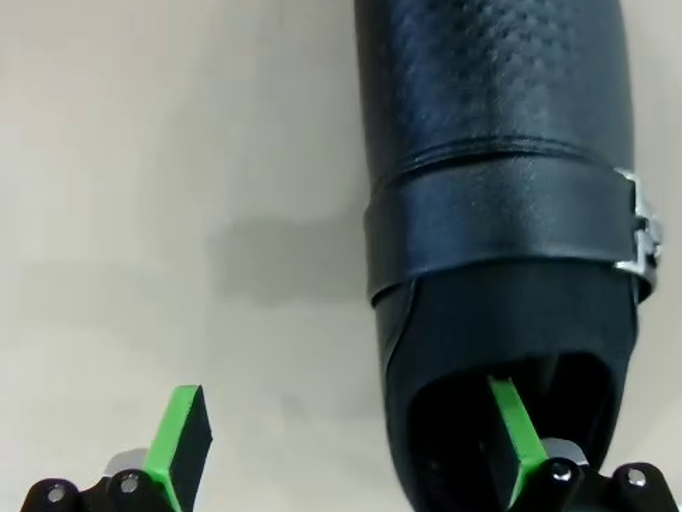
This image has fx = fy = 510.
the spot at pixel (x=227, y=277) range from camera - 205 millimeters
true distance the spot at pixel (x=86, y=377) to the spot at pixel (x=107, y=210) - 100 millimeters
the spot at pixel (x=438, y=148) distance to camera - 103 millimeters
camera-to-spot at pixel (x=107, y=210) distance - 194 millimeters
camera distance difference the spot at pixel (x=86, y=377) vs the spot at pixel (x=460, y=361) - 144 millimeters
the spot at pixel (x=624, y=347) depth (from camera) - 108 millimeters
camera-to-spot at pixel (x=157, y=11) distance - 158 millimeters
